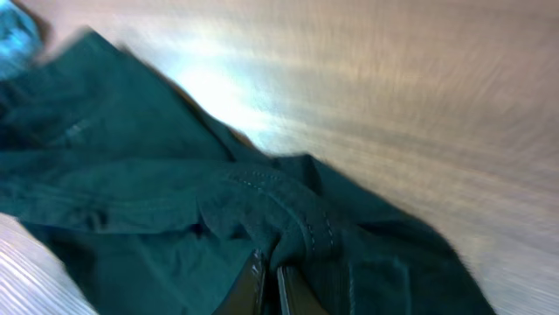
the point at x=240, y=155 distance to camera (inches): 11.4
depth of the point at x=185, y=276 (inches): 11.0
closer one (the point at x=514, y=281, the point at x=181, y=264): point at x=514, y=281
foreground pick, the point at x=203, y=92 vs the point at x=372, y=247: point at x=372, y=247
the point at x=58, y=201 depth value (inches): 12.1
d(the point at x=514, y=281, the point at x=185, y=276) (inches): 10.8
